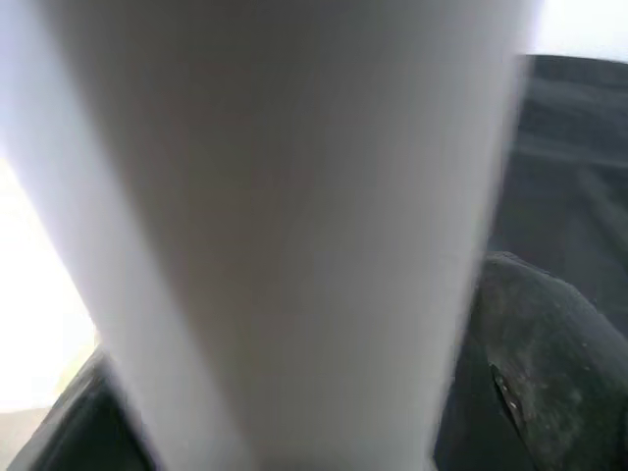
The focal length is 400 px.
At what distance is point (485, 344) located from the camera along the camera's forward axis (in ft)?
0.237

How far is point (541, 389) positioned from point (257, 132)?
0.198 ft

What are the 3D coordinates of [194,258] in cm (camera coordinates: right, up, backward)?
(-2.1, -0.5, -6.9)

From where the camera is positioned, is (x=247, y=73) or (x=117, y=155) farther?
(x=117, y=155)

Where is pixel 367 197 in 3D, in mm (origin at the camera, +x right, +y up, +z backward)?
(9, 5, -64)

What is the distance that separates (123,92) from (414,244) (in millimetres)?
58

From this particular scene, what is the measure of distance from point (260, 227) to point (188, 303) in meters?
0.020

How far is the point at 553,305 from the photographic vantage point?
65 millimetres

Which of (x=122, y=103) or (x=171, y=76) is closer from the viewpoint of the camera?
(x=171, y=76)

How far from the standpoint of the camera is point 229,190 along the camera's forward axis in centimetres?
6.6

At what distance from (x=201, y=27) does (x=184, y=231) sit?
0.034m

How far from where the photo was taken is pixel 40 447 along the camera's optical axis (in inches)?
2.16

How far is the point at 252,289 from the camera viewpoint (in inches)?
2.72

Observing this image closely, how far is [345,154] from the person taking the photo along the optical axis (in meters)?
0.061

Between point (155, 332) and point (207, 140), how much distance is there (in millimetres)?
39

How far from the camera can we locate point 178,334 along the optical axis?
0.244ft

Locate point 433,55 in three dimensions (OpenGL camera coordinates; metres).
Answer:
(0.020, 0.029, -0.065)

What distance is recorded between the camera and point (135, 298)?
3.06 inches

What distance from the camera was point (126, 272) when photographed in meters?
0.078
